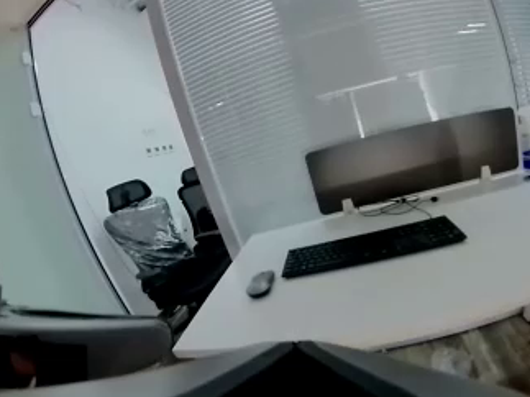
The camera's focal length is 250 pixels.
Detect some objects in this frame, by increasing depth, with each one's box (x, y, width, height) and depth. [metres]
- black keyboard: [281, 217, 185, 62]; 0.559 m
- computer mouse: [246, 271, 30, 28]; 0.589 m
- black desk divider panel: [305, 108, 214, 107]; 0.823 m
- black office chair: [103, 180, 127, 137]; 1.645 m
- black office chair: [177, 167, 49, 86]; 2.345 m

